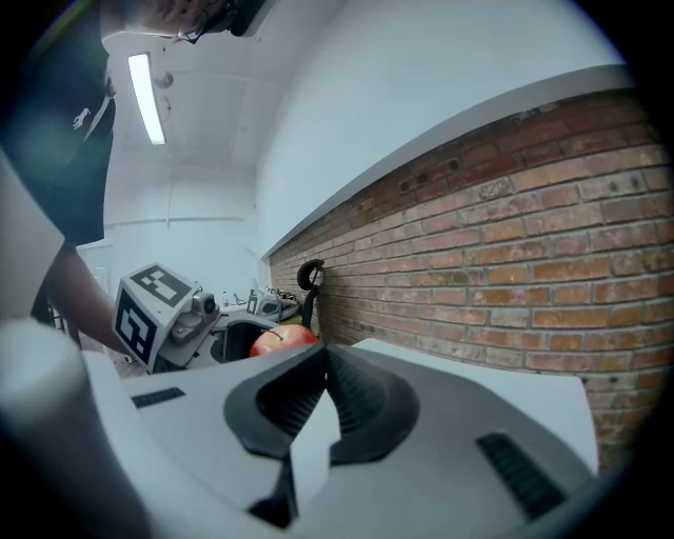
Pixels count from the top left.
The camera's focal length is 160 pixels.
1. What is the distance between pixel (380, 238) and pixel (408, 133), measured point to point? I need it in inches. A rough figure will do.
15 inches
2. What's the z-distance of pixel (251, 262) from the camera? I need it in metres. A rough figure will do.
2.24 metres
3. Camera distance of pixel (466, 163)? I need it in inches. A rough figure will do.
13 inches
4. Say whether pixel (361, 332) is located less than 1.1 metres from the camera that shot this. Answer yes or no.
yes
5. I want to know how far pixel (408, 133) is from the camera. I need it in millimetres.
346 millimetres
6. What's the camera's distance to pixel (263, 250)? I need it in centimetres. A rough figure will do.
191 centimetres
